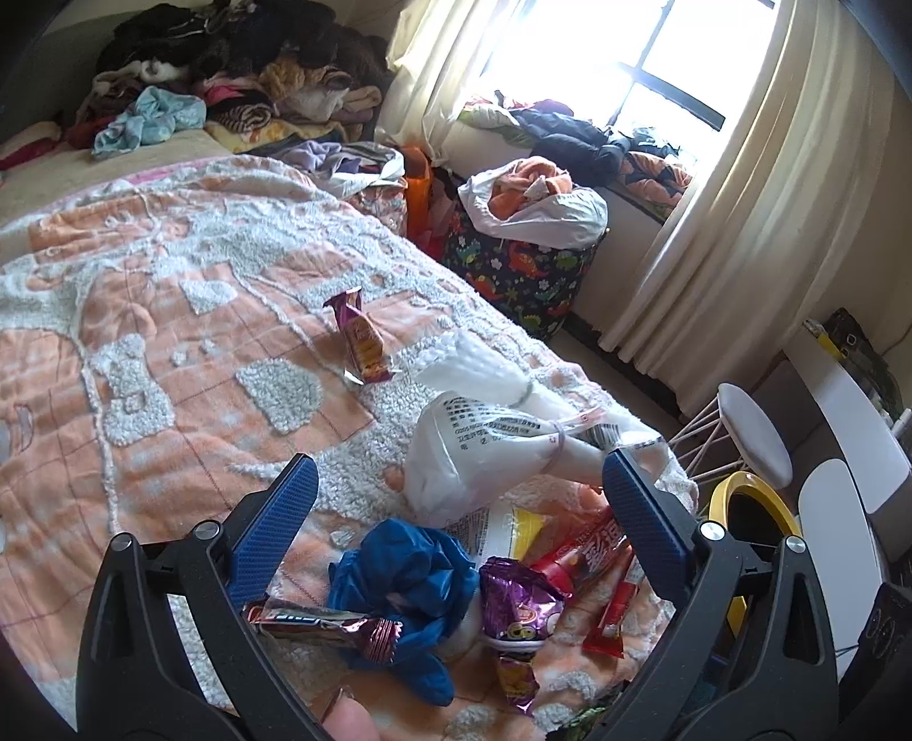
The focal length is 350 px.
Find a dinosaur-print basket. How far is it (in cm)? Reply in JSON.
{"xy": [527, 281], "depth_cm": 106.7}
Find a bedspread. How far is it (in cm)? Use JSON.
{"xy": [172, 353], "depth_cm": 17.8}
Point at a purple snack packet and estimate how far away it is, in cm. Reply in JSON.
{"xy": [524, 608], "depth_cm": 12.5}
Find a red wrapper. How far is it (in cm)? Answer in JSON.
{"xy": [577, 562], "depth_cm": 16.4}
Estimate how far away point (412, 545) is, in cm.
13.0
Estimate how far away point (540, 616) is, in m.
0.123
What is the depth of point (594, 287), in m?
1.338
